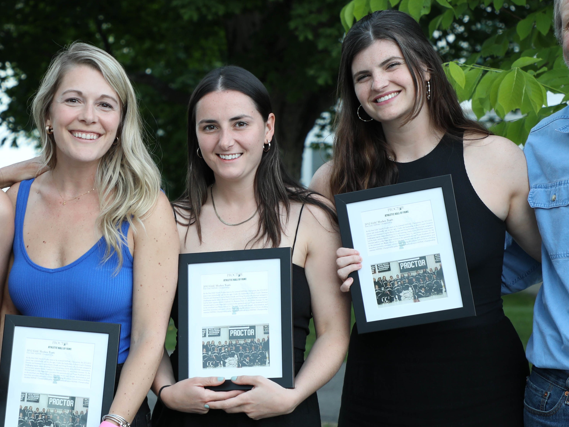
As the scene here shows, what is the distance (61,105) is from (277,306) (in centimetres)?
99

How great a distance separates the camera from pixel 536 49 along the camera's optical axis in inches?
187

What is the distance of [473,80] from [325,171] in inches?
27.2

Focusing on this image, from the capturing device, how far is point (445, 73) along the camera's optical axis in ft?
11.7

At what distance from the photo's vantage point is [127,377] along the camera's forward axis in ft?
10.1

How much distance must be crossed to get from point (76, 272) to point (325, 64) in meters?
10.4

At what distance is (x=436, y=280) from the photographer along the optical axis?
3.25 m

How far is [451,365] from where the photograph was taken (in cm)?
335

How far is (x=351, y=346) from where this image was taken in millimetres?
3620

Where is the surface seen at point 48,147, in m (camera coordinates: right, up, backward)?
(-0.85, 0.24, -3.40)

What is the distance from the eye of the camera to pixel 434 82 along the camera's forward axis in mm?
3525

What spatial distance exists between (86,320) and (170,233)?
1.34 feet

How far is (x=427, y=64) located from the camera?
11.5ft

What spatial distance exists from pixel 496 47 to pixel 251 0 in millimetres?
8323

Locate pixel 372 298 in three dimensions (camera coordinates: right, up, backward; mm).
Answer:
(289, -282, -3246)

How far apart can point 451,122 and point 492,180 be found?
28cm

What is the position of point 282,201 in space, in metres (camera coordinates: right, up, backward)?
(-0.01, 0.04, -3.40)

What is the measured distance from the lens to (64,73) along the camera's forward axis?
324cm
